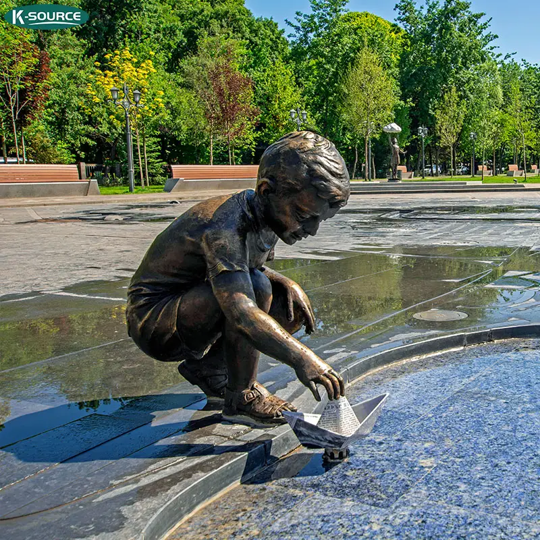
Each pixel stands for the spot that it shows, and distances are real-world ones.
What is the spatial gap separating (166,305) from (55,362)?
5.08ft

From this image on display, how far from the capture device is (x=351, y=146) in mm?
56844

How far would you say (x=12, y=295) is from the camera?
20.5 ft

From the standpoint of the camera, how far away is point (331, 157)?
8.28 ft

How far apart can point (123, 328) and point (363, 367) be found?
6.59ft

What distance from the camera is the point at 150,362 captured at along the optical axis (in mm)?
3947

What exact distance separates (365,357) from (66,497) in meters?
2.10

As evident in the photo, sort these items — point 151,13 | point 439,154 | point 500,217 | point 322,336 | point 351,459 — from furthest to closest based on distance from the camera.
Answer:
point 439,154, point 151,13, point 500,217, point 322,336, point 351,459

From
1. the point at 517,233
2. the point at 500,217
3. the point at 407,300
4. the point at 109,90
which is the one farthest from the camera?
the point at 109,90

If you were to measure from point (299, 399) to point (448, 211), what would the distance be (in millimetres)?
14726

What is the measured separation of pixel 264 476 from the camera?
2496mm

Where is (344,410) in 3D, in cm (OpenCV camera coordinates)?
(29, 55, 248)

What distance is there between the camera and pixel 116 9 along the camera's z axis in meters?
47.7

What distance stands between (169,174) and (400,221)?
35.4 meters

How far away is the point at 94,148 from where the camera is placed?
49.1 m

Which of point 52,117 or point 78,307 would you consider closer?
point 78,307

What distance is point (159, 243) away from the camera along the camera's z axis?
2.89m

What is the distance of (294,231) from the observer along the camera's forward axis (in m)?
2.61

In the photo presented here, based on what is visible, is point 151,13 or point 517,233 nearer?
point 517,233

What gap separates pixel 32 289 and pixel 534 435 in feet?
17.4

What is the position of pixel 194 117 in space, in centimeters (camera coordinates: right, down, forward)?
(-521, -1049, 4350)

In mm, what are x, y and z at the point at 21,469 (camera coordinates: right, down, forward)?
(-946, 760, 2418)

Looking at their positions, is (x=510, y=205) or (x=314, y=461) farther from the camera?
(x=510, y=205)
